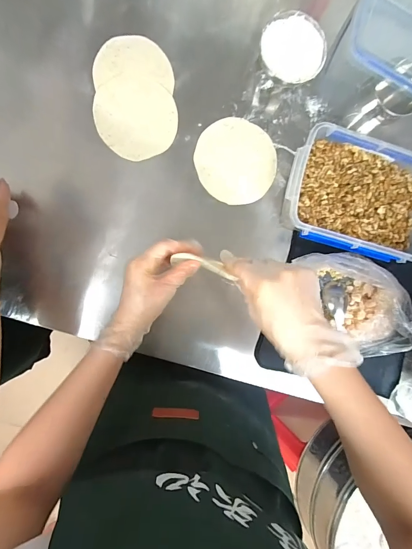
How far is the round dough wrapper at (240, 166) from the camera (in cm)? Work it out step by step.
Opposite edges: (234, 117), (234, 205)
Actual span ≈ 15.7 cm
Span in pixels = 205 - 117 = 88 px
Focal length ≈ 310 px
Distance from the camera = focal length × actual span / span in pixels = 310 × 15.7 / 88 = 55.3 cm
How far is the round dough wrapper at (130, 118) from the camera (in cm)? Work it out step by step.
Opposite edges: (135, 77), (135, 161)
Actual span ≈ 14.2 cm
Span in pixels = 161 - 77 = 84 px
Distance from the camera = focal length × actual span / span in pixels = 310 × 14.2 / 84 = 52.4 cm
